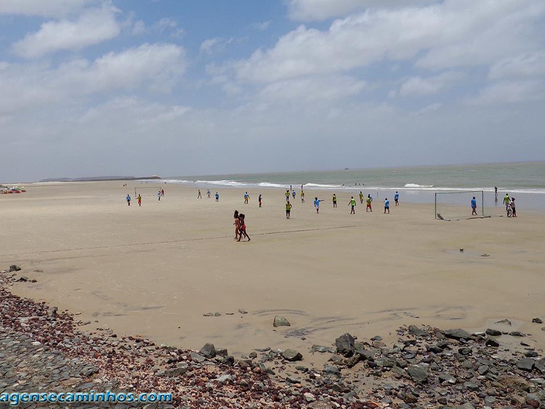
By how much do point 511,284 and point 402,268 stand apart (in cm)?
317

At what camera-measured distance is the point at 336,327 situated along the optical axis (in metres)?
8.61

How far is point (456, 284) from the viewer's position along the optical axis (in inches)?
456

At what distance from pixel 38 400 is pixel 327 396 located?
369cm

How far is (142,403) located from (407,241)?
15571 millimetres

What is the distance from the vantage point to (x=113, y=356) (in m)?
6.93

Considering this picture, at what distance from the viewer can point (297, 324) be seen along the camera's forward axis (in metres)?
8.83

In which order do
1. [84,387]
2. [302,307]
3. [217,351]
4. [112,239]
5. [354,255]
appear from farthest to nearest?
[112,239] > [354,255] > [302,307] > [217,351] > [84,387]

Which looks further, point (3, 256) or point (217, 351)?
point (3, 256)

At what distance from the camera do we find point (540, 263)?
14.0 m

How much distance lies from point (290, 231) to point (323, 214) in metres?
9.63

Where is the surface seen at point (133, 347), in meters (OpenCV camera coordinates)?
(-2.37, 2.44, 7.46)

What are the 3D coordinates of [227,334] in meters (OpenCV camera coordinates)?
(-0.86, 2.49, 8.30)

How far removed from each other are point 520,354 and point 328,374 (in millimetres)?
3288

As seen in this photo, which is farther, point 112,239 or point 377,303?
point 112,239

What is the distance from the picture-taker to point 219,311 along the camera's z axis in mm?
9804

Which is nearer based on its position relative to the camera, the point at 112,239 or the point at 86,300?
the point at 86,300

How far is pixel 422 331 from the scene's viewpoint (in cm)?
811

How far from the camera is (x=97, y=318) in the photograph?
9317 mm

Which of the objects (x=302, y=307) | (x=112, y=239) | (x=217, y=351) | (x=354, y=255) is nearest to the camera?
(x=217, y=351)

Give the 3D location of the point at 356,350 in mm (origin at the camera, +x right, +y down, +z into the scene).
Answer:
(1382, 2410, 7121)

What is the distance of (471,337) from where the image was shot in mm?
7701

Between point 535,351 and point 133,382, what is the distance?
6391 millimetres
